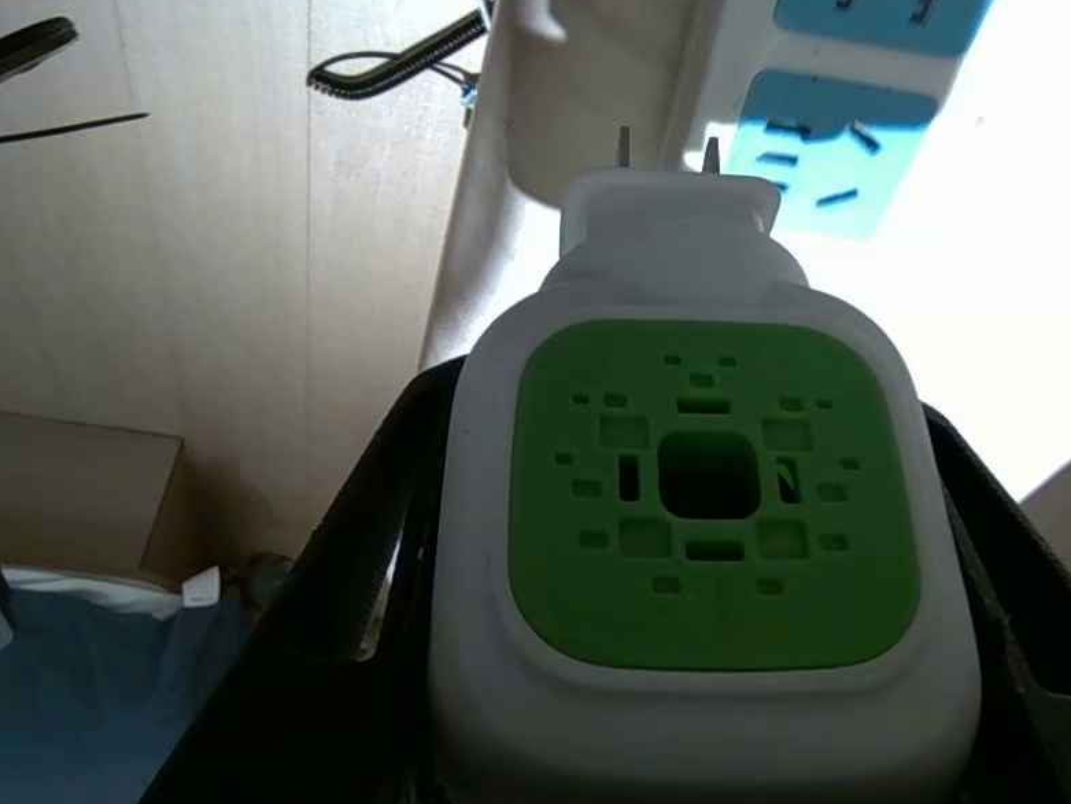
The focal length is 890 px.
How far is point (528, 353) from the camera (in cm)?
9.0
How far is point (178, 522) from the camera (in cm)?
159.9
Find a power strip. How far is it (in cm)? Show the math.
Position in the image: (838, 21)
Opposite edges: (693, 32), (945, 96)
Span in pixels = √((945 - 693)² + (96 - 32)²) = 260 px
True span ≈ 5.7 cm
Depth = focal length × true span / span in pixels = 890 × 5.7 / 260 = 19.5 cm
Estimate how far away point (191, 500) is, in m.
1.652
